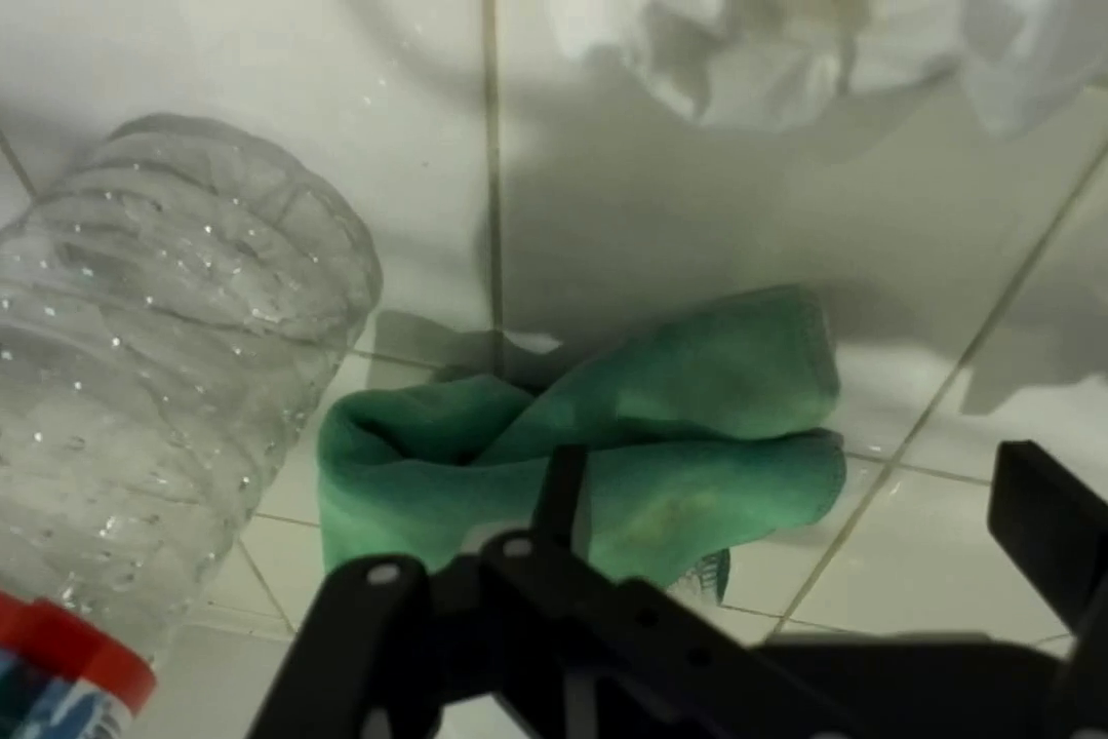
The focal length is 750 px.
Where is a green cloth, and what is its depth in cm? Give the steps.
Pixel: (698, 406)
Endpoints: (322, 537), (831, 408)
Apparent span = √((831 - 322)² + (537 - 408)²) = 525 px
True span ≈ 11.8 cm
Depth = focal length · true span / apparent span = 750 · 11.8 / 525 = 16.9 cm
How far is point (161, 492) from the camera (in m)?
0.125
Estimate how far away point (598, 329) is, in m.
0.188
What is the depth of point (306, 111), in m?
0.151
